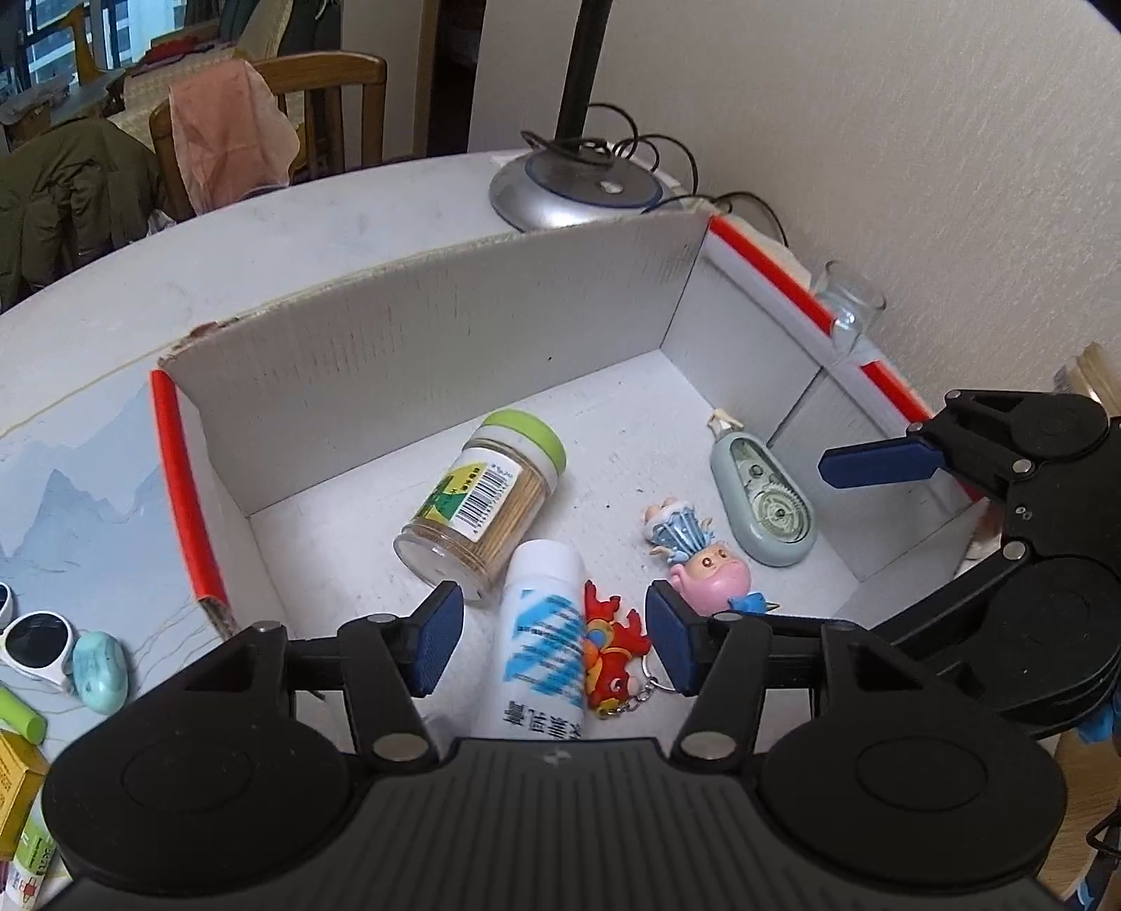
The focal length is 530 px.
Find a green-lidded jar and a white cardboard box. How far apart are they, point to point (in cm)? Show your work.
Green-lidded jar: at (469, 526), depth: about 20.3 cm
White cardboard box: at (309, 419), depth: about 20.9 cm
Gap in the image plane: about 8.5 cm
Depth gap = 20.9 - 20.3 = 0.6 cm
Straight-line distance = sqrt(gap in the image plane^2 + depth gap^2) = sqrt(8.5^2 + 0.6^2) = 8.5 cm
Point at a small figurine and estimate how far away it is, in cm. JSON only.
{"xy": [710, 577], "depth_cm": 22.5}
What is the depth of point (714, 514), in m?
0.278
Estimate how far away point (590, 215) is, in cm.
39.1
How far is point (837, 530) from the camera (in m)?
0.271
